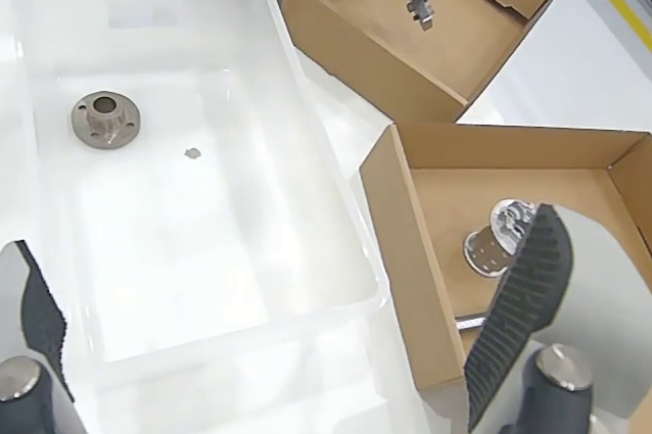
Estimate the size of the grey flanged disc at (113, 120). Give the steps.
Physical size ≈ 5.2 cm
Edges: (72, 120), (140, 120)
Size in pixels = 140 - 72 = 68 px
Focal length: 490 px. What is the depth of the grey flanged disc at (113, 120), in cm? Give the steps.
Depth = focal length · physical size / size in pixels = 490 · 5.2 / 68 = 37.5 cm
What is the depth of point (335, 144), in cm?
46.0
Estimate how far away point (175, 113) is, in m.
0.42
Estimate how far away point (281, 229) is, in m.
0.40
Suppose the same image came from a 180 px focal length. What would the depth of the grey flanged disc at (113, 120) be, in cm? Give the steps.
Depth = focal length · physical size / size in pixels = 180 · 5.2 / 68 = 13.8 cm
